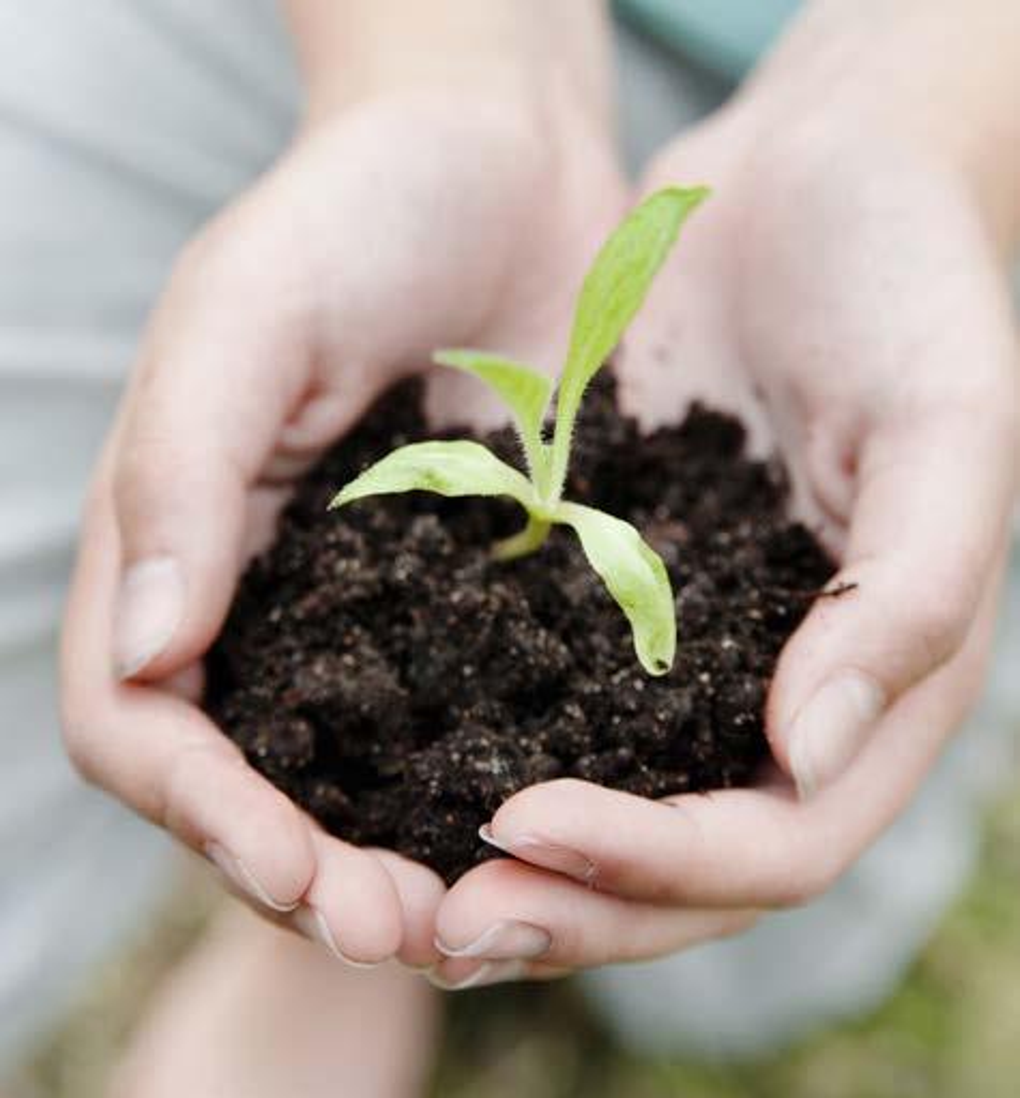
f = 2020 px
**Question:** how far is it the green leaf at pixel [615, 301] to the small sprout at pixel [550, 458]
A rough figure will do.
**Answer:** The real-world distance between the green leaf at pixel [615, 301] and the small sprout at pixel [550, 458] is approximately 30 mm.

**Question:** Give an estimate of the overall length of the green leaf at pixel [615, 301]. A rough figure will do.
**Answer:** At full length, the green leaf at pixel [615, 301] measures close to 51 mm.

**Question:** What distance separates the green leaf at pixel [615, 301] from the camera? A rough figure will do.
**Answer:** The z-distance from the camera to the green leaf at pixel [615, 301] is 313 mm.

